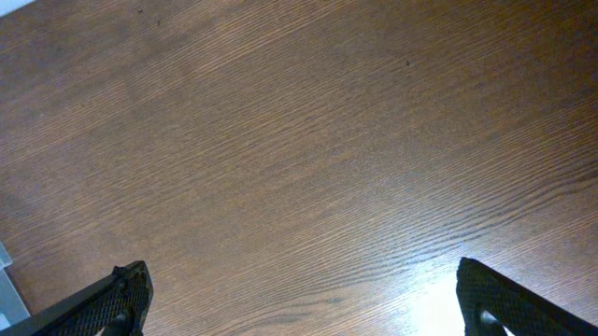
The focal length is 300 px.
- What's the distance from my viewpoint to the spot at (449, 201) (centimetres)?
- 31.1 centimetres
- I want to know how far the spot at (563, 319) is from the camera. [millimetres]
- 61 millimetres
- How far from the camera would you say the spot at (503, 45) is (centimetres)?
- 31.0 centimetres
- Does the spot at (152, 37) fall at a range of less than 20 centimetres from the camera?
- No
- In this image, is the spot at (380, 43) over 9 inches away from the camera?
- Yes
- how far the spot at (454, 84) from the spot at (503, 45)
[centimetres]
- 6.5 centimetres
